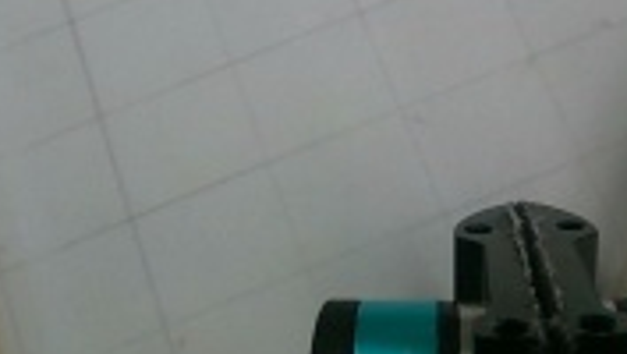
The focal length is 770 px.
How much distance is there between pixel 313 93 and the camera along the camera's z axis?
132 mm

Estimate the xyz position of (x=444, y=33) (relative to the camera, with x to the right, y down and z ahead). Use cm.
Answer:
(2.2, -2.4, 13.0)

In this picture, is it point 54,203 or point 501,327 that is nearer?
point 501,327

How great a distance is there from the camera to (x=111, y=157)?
0.447 ft

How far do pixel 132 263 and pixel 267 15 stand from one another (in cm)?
4.8

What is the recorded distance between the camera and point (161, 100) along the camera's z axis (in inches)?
5.42

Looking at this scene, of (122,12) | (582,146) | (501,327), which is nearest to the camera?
(501,327)

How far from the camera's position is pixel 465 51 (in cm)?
12.8

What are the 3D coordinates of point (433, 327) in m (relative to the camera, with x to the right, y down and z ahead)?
(0.012, 0.015, 0.075)

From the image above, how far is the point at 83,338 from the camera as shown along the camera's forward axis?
5.02 inches

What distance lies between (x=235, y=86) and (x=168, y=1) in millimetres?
21

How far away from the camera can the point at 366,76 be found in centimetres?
13.1

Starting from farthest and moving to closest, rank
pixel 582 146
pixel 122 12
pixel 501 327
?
pixel 122 12, pixel 582 146, pixel 501 327

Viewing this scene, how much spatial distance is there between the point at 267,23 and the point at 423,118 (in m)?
0.03

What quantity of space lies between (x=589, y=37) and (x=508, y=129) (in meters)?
0.02

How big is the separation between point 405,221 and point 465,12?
3.8 cm

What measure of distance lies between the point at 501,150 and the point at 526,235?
0.04 meters

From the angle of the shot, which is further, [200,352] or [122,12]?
[122,12]

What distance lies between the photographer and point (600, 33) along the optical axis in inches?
4.88

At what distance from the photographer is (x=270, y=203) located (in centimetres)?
12.7

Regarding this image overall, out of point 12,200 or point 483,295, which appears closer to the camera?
point 483,295

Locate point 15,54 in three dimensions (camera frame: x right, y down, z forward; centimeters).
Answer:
(-5.1, -2.1, 14.7)

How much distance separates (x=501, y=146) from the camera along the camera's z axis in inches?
4.79
